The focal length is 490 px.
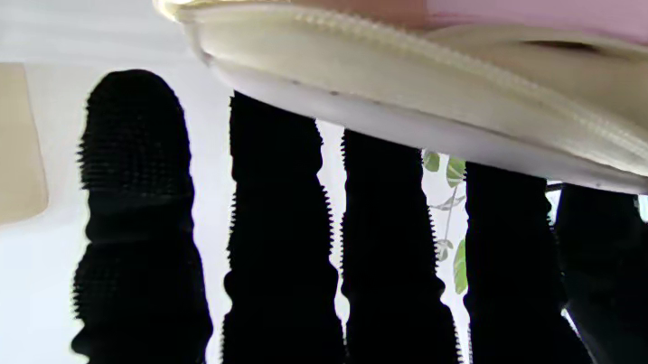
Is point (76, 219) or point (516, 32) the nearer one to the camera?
point (516, 32)

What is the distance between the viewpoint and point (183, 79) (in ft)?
1.509

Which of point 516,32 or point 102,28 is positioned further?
point 102,28

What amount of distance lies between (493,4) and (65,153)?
0.383 metres

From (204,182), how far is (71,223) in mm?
118

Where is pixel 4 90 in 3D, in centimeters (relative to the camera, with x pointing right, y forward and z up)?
(-23.1, 37.1, 6.8)

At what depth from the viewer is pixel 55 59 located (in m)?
0.392

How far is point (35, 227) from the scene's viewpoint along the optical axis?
0.380m

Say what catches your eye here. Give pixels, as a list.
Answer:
- pouch (405, 87)

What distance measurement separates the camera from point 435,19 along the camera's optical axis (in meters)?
0.086

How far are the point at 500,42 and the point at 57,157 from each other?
0.383 meters

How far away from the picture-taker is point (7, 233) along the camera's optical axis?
1.214ft

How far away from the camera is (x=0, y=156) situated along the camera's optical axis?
1.208ft

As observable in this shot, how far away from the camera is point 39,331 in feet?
1.244

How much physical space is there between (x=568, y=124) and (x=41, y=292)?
392 millimetres

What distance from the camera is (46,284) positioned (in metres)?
0.383

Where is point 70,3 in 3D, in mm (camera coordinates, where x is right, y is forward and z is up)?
(-202, 397, 144)
